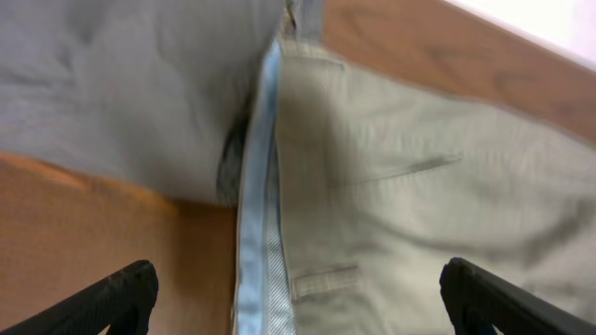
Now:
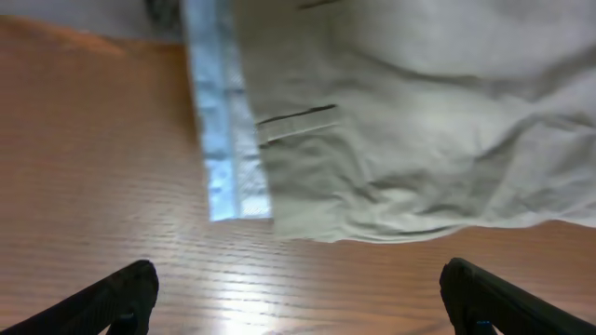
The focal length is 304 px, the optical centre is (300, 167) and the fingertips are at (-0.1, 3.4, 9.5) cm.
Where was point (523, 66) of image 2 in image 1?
[507, 239]
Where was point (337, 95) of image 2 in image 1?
[358, 256]
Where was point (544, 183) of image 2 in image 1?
out of view
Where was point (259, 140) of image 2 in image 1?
[294, 294]
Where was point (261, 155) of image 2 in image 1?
[293, 310]
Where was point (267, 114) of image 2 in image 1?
[302, 271]
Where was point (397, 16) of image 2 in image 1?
[401, 195]
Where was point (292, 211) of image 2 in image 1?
out of view
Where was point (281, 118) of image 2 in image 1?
[314, 275]
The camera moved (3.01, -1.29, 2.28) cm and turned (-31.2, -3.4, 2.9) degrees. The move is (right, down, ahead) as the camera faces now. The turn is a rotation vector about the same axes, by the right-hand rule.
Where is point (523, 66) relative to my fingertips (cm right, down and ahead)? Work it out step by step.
In image 1: (507, 239)
Lens distortion: small
Without the rotation = (507, 239) rotated by (31.2, 3.4, -2.9) degrees = (541, 56)
Shift in x = 541 - 523 = 18 px
Pixels from centre = 541 - 300 = 241 px
Depth = (focal length * move right - pixels from centre * move ahead) / shift = (304 * 3.01 - 241 * 2.28) / 18 = (915.04 - 549.48) / 18 = 365.56 / 18 = 20.3 cm
Right of the camera ≈ 15.2 cm
Down from the camera ≈ -6.9 cm
Offset = (right, down, depth) - fingertips = (15.2, -6.9, 20.3) - (-0.1, 3.4, 9.5) = (15.3, -10.3, 10.8) cm
Is that point where the fingertips would close? no
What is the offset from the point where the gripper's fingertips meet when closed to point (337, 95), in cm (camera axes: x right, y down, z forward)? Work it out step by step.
In image 1: (358, 256)
Lens distortion: small
Without the rotation = (358, 256) rotated by (31.2, 3.4, -2.9) degrees = (377, 83)
Shift in x = 377 - 337 = 40 px
Pixels from centre = 377 - 300 = 77 px
Depth = (focal length * move right - pixels from centre * move ahead) / shift = (304 * 3.01 - 77 * 2.28) / 40 = (915.04 - 175.56) / 40 = 739.48 / 40 = 18.5 cm
Right of the camera = (x - centre x) * depth / focal length = (337 - 300) * 18.5 / 304 = 2.3 cm
Down from the camera = (y - centre y) * depth / focal length = (95 - 167) * 18.5 / 304 = -4.4 cm
Offset = (right, down, depth) - fingertips = (2.3, -4.4, 18.5) - (-0.1, 3.4, 9.5) = (2.4, -7.8, 9.0) cm
Is that point where the fingertips would close? no
